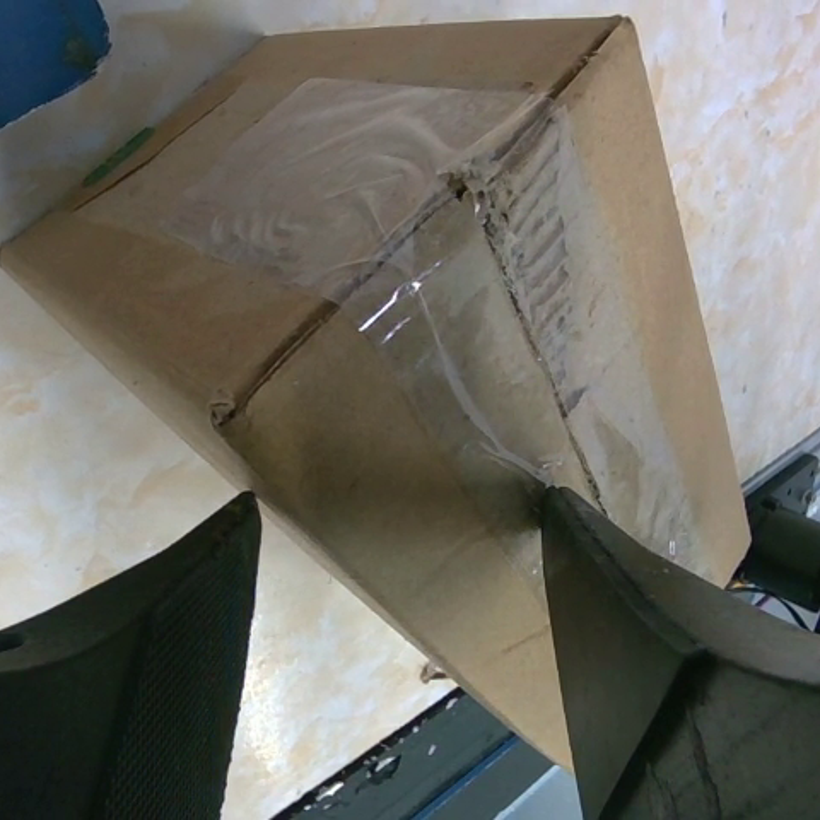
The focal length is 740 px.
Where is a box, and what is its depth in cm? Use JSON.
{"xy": [364, 269], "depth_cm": 10.3}
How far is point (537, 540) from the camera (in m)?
0.15
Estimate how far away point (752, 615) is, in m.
0.09
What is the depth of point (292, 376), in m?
0.10
